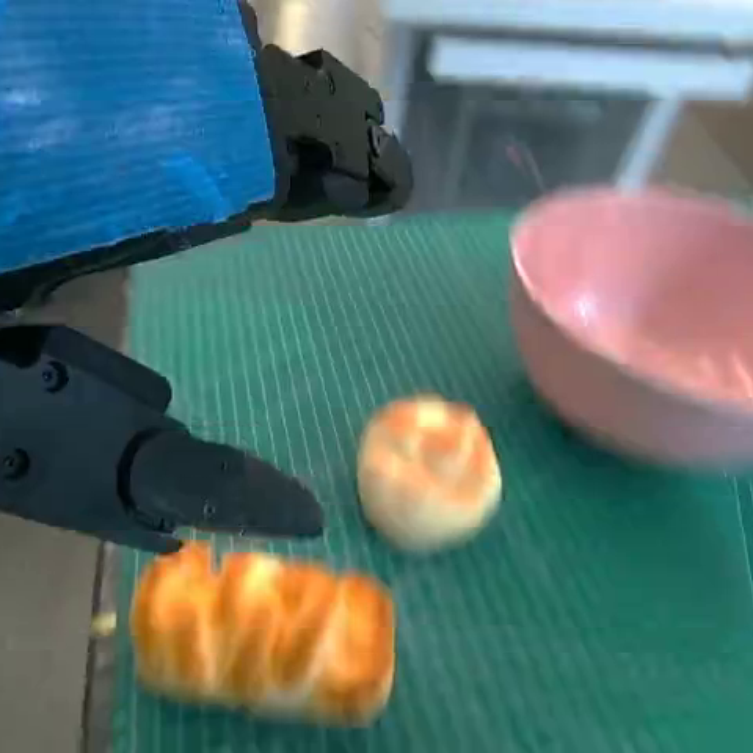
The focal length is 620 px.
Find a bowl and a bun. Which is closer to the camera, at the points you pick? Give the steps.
Bowl: pixel (653, 297), depth ≈ 42.6 cm
Bun: pixel (265, 634), depth ≈ 24.4 cm
Comparison: 24.4 < 42.6
Closer to the camera: bun
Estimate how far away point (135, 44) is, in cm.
6.0
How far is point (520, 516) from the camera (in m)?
0.34
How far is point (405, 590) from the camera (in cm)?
30.6
